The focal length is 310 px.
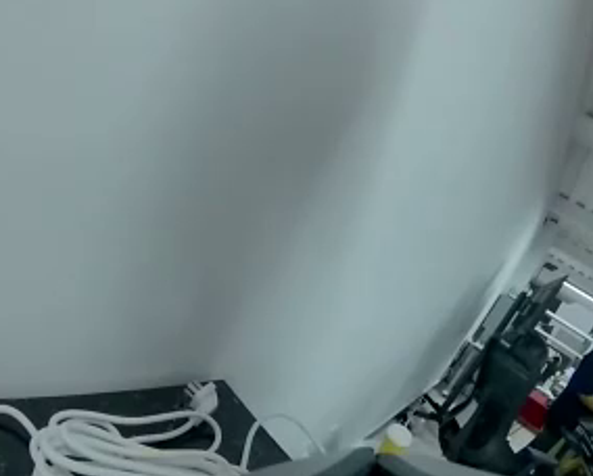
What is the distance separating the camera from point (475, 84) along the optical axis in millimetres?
904

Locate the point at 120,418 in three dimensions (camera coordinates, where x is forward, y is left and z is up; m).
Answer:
(0.433, 0.290, -0.264)

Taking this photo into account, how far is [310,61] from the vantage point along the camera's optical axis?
526 mm

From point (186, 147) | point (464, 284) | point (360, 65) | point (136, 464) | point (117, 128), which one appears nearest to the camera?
point (136, 464)

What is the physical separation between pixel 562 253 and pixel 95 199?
603.9cm

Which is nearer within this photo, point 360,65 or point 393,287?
point 360,65

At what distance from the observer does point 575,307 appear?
393.5 cm

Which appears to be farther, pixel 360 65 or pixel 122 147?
pixel 360 65

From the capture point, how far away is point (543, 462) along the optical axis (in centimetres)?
160.4

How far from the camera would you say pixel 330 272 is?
86.1 cm

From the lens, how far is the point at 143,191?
17.80 inches

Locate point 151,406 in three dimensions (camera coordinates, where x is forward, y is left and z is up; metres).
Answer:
(0.528, 0.282, -0.294)

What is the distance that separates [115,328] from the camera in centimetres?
49.6

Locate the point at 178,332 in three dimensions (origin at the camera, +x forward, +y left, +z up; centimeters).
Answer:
(59.0, 23.1, -17.3)

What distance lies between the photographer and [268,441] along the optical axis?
54.4 cm

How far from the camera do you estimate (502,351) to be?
185.3 cm

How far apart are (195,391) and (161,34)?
58.0cm

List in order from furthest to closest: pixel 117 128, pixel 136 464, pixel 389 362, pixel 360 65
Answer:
pixel 389 362, pixel 360 65, pixel 117 128, pixel 136 464

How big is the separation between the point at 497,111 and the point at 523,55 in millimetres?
267

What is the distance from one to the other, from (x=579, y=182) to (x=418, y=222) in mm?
4164

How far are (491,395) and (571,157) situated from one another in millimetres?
3333

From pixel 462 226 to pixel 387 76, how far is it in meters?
1.052

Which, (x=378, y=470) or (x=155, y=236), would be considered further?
(x=155, y=236)
